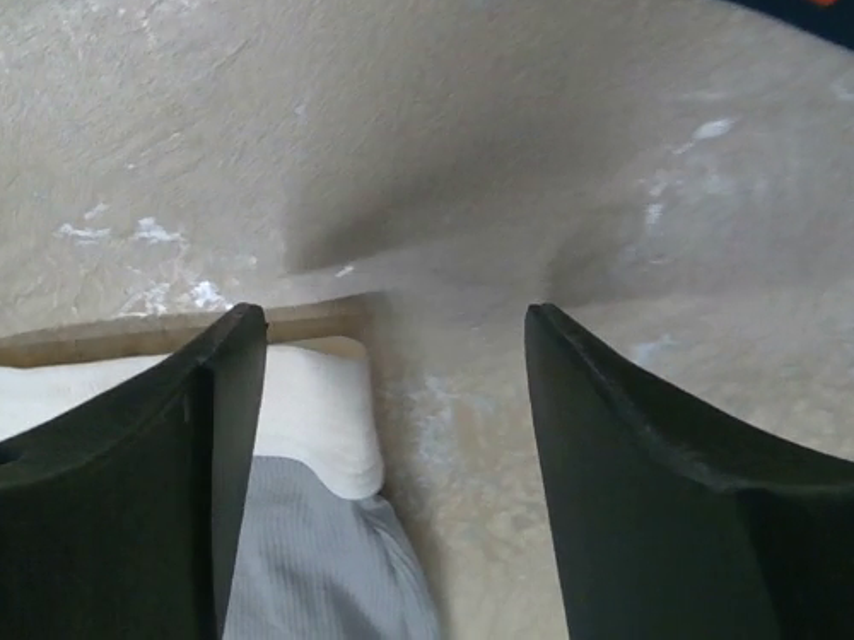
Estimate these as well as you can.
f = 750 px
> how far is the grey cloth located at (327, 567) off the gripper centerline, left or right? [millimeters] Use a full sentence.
In the left-right direction, the grey cloth is displaced from the claw by 19 mm to the left.
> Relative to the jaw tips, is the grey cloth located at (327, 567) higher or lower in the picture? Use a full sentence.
The grey cloth located at (327, 567) is lower in the picture.
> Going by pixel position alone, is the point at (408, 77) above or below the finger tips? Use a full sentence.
In the photo, the point at (408, 77) is above the finger tips.
